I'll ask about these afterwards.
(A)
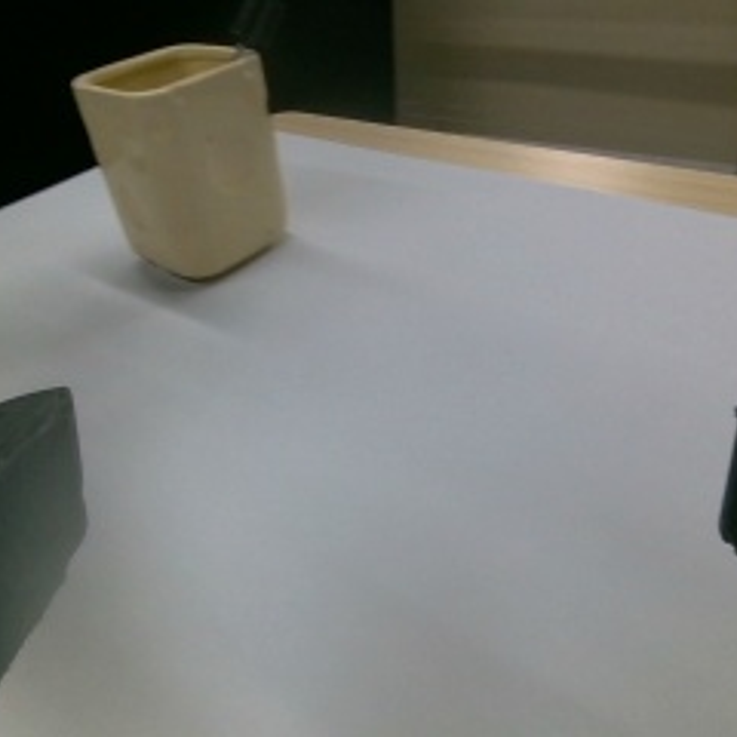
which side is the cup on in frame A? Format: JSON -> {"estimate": "left"}
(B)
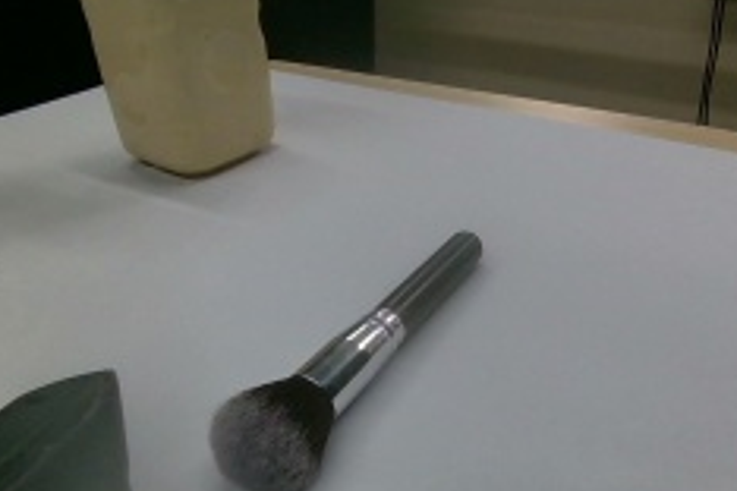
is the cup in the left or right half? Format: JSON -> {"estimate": "left"}
